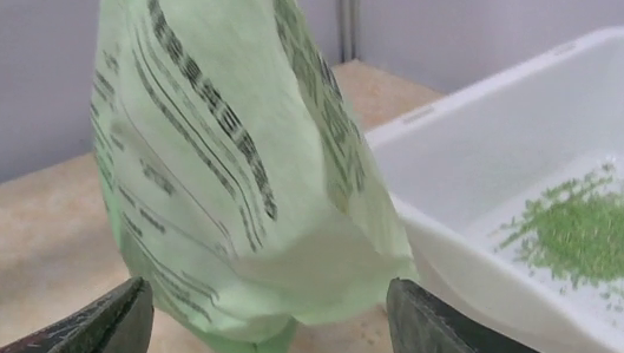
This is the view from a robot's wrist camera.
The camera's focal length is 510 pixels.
**How much more depth does the litter box at x=612, y=85 have than the bag at x=235, y=143? A rough figure will do.**
0.37 m

**Which is the more distant of pixel x=453, y=6 and pixel x=465, y=121?**
pixel x=453, y=6

**Quick sanity check: pixel x=67, y=64 more than 1 m out from the camera? (Y/N)**
N

**How far off is pixel x=490, y=148 from whoever took this picture? A rough figure will do.**
0.49 m

